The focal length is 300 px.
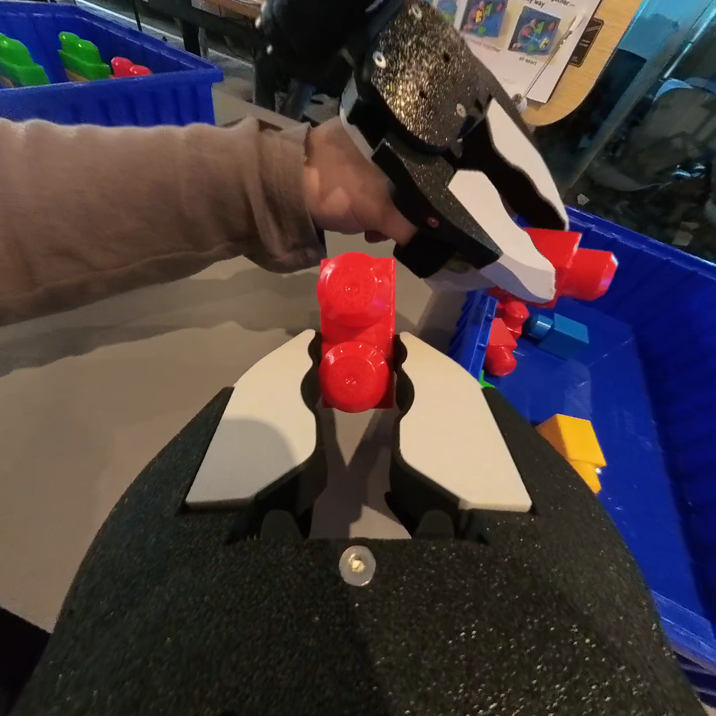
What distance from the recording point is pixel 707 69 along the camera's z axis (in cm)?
276.6

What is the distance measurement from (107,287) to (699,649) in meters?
0.341

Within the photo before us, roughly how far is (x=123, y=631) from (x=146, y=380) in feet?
0.781

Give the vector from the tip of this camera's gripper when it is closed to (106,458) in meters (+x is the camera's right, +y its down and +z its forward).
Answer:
(-0.167, 0.077, 0.057)

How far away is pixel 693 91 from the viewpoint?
226.4 cm

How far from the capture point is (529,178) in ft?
0.522

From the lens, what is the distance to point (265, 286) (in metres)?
0.325

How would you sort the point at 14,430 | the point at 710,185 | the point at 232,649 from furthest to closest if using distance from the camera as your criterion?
the point at 710,185 → the point at 14,430 → the point at 232,649

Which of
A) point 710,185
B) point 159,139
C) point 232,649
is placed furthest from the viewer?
point 710,185

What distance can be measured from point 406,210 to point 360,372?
76mm

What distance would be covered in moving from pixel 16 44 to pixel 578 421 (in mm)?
754

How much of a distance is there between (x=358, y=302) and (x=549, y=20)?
1.610ft

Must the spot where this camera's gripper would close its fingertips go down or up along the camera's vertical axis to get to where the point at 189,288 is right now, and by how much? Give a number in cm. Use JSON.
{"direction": "up", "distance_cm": 6.0}

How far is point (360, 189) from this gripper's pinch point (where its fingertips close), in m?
0.080

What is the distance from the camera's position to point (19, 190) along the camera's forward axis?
0.478 ft

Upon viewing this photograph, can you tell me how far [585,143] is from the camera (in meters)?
3.354

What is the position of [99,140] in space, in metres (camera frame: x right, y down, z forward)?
(-0.131, -0.110, 0.152)

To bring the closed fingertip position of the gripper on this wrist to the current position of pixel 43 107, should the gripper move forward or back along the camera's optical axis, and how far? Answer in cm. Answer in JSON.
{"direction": "forward", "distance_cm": 13.7}

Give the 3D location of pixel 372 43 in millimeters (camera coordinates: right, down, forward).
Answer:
(5, -116, 111)

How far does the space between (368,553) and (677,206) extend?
13.072 ft

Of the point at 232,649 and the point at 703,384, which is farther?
the point at 703,384

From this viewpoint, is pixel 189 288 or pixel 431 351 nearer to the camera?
pixel 431 351

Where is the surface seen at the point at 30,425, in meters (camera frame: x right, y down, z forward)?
(-0.221, 0.046, 0.203)

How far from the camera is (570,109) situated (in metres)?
0.378

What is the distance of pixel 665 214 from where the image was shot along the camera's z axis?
271.2 centimetres

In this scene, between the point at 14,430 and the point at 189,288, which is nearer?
the point at 14,430

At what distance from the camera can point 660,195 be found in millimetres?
2305
